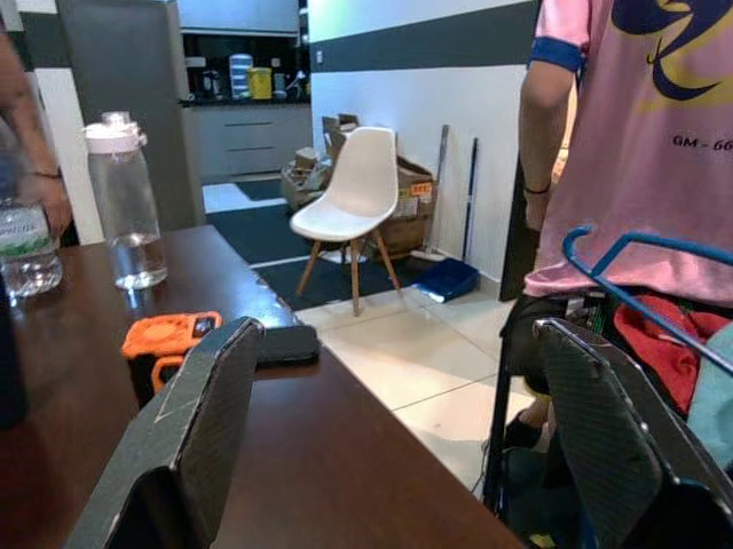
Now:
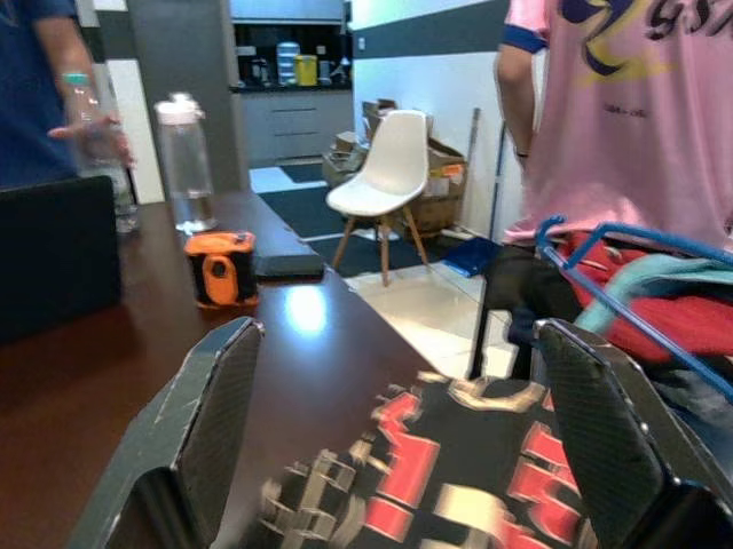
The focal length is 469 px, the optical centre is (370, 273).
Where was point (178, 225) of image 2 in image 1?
[117, 281]
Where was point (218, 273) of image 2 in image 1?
hidden
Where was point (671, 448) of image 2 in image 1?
on the gripper
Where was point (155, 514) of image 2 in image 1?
on the gripper
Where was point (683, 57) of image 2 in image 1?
out of view
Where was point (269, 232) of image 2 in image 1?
[235, 286]
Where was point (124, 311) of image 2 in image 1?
[27, 442]
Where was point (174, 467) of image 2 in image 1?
on the gripper
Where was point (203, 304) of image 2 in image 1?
hidden
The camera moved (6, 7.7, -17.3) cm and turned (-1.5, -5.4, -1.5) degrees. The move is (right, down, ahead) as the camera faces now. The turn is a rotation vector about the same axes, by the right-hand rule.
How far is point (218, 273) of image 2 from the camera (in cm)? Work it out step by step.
Same point in image 1: hidden, so can't triangulate
Depth ≈ 56.6 cm
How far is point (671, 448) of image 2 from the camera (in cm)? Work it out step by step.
Same point in image 1: it moves with the camera, so can't triangulate
Depth ≈ 6.8 cm
